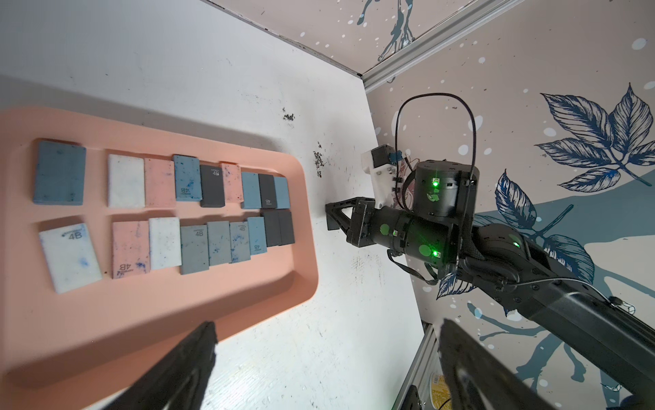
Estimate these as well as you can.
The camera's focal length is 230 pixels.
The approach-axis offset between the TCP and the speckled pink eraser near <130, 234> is 10.5 cm.
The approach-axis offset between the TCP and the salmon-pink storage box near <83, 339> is 5.0 cm.
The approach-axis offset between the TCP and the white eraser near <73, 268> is 7.0 cm.
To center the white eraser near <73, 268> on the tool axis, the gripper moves 18.9 cm to the left and 3.2 cm down.
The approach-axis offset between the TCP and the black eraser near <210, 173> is 18.5 cm.
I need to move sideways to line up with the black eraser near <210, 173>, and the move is 13.2 cm to the left.
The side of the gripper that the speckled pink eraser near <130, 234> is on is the left.
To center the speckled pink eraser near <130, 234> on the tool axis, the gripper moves 17.1 cm to the left and 2.7 cm down.
